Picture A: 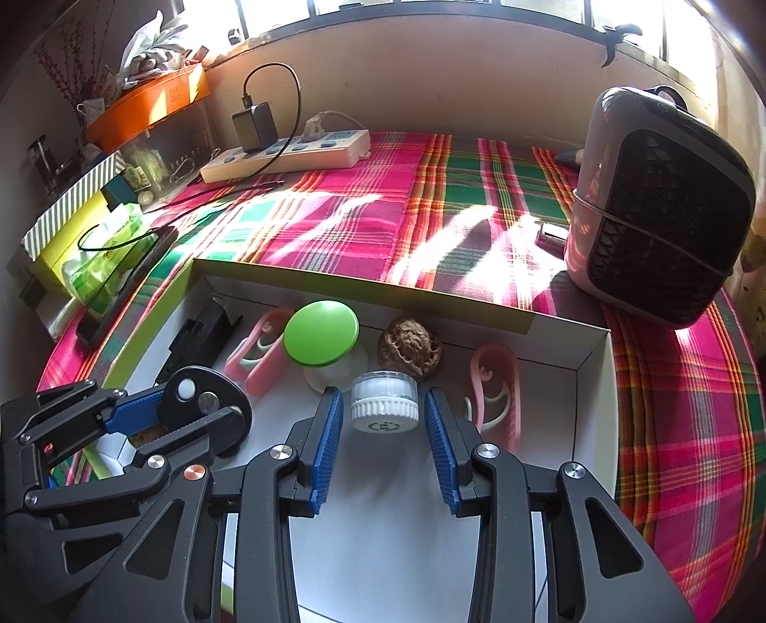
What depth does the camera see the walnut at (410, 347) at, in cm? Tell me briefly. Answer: It's roughly 11.5 cm from the lens.
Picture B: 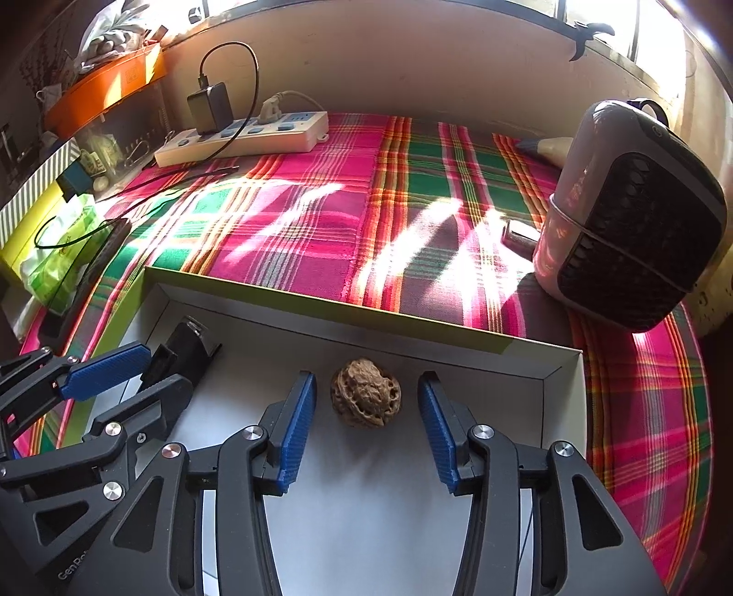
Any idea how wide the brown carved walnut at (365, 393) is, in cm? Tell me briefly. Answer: Close to 2.9 cm.
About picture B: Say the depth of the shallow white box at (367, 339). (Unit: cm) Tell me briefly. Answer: 12.9 cm from the camera.
